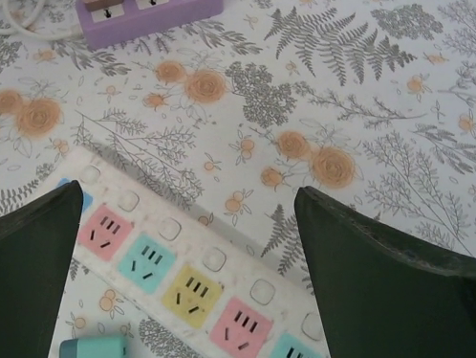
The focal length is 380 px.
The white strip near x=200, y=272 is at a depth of 11.1 in.
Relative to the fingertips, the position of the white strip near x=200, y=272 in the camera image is lower.
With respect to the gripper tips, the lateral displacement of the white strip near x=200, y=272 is 0.3 in right.
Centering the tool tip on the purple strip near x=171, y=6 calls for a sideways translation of 0.9 in left.
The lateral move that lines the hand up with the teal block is 2.6 in left.
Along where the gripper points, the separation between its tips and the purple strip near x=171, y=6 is 11.4 in.
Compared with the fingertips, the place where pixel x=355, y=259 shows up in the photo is lower.
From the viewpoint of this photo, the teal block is 10.4 in away.
